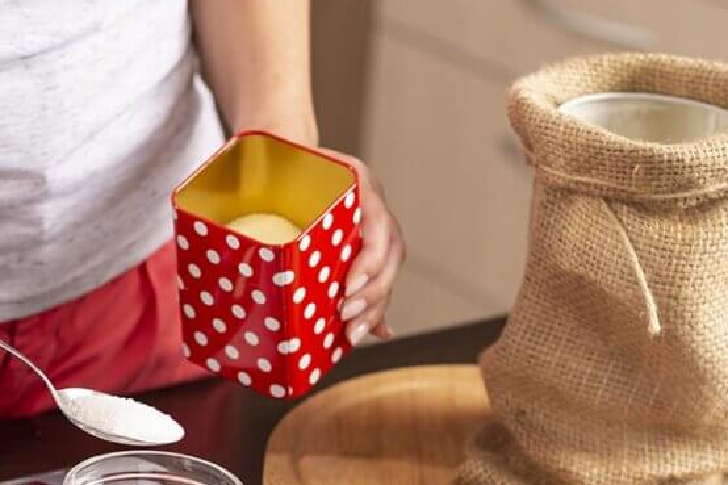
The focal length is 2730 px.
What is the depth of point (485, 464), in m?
1.541
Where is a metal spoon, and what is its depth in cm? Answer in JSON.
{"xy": [11, 351], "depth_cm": 140.2}
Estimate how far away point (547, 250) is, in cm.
148.3
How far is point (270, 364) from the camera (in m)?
1.496
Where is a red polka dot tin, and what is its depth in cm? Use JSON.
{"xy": [260, 279], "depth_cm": 145.2}
